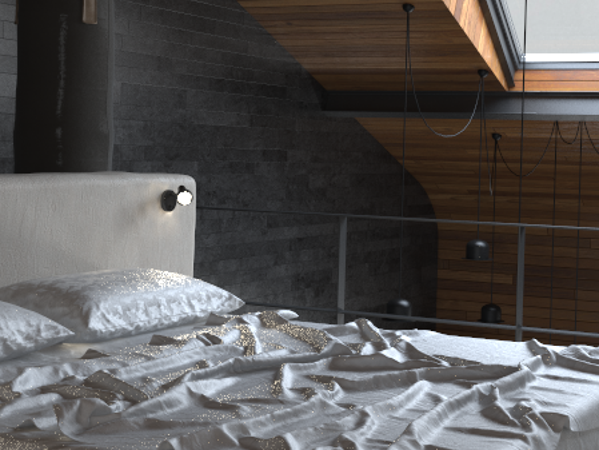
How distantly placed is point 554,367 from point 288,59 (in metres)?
5.06

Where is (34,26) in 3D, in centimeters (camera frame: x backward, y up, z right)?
(-524, 87, -115)

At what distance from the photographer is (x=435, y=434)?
249 cm

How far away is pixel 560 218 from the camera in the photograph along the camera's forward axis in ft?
32.3

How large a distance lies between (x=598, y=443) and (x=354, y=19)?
15.7ft

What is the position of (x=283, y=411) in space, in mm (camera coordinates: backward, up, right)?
(-2573, -399, -32)

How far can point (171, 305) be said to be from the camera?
390 cm

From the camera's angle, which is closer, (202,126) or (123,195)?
(123,195)

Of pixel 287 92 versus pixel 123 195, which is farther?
pixel 287 92

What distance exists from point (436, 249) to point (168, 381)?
7651mm

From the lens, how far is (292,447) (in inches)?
90.6

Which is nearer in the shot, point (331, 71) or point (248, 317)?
point (248, 317)

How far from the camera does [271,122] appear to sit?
7.90 m

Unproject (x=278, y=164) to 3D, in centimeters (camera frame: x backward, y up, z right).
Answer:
(-801, 41, -14)

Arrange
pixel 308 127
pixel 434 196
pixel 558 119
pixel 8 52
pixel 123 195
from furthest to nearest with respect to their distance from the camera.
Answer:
pixel 434 196 → pixel 308 127 → pixel 558 119 → pixel 8 52 → pixel 123 195

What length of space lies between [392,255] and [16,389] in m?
7.04

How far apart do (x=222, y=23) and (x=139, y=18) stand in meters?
0.83

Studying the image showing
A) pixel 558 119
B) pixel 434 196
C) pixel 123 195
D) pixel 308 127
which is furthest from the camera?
pixel 434 196

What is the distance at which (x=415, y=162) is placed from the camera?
963cm

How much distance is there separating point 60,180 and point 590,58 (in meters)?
4.60

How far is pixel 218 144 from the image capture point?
24.2ft

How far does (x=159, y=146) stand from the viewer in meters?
6.84

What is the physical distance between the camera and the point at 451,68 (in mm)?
7726
